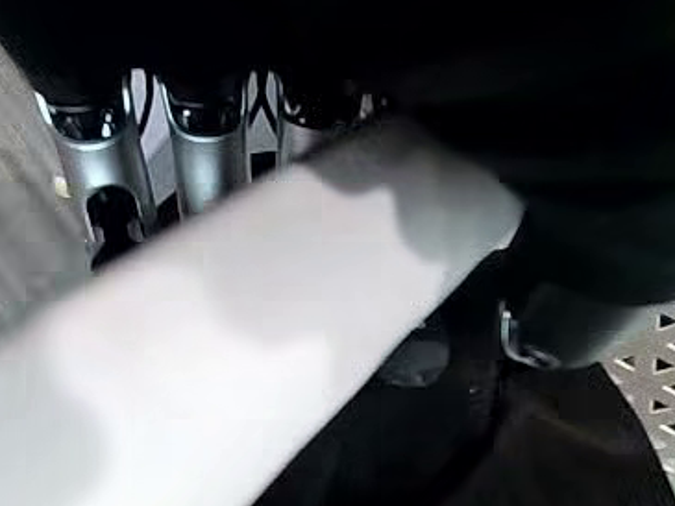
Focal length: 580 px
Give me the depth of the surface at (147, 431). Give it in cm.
roughly 6.3 centimeters
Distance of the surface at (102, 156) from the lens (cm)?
roughly 10.9 centimeters
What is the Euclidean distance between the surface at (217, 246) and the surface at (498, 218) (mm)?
roughly 45 millimeters
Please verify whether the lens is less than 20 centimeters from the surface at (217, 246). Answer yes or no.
yes
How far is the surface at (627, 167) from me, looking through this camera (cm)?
roughly 6.8 centimeters
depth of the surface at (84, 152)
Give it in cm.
roughly 10.7 centimeters
